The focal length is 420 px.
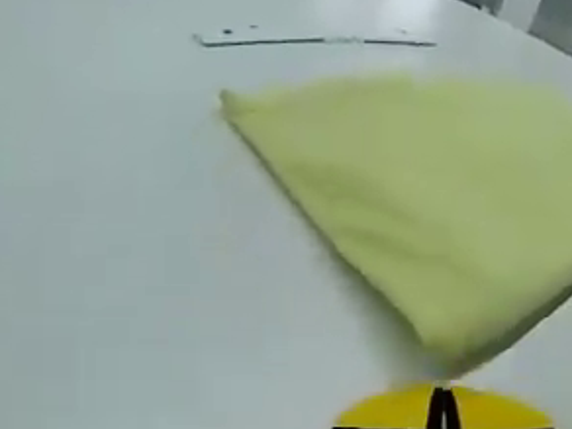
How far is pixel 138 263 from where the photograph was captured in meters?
0.16

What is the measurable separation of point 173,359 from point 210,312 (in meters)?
0.02

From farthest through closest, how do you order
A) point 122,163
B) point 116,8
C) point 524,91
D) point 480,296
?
point 116,8
point 524,91
point 122,163
point 480,296

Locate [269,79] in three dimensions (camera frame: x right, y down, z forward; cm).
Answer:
(-1.7, -10.2, 31.0)

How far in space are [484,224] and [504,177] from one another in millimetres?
59

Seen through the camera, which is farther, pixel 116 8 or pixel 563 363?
pixel 116 8

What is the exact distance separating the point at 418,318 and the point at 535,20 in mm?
5415

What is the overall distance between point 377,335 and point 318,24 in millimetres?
408

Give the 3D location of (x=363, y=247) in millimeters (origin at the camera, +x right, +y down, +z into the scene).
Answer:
(33, 14, 173)

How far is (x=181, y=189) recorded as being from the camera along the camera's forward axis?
0.655 feet

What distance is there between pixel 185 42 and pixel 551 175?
33.6 cm

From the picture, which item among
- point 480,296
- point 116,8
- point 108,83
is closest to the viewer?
point 480,296

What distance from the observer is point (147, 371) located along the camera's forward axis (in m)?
0.13

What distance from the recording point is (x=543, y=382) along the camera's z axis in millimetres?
126

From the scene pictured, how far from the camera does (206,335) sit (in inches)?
5.53

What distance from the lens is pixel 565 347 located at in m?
0.14

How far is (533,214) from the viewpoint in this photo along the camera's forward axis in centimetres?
20.2

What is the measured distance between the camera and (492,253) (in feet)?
0.57

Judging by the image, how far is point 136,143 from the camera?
22.6cm

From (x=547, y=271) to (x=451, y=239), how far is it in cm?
5.1

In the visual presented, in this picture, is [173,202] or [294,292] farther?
[173,202]

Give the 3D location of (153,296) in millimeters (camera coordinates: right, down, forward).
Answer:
(-52, 30, 151)

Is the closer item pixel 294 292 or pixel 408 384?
pixel 408 384
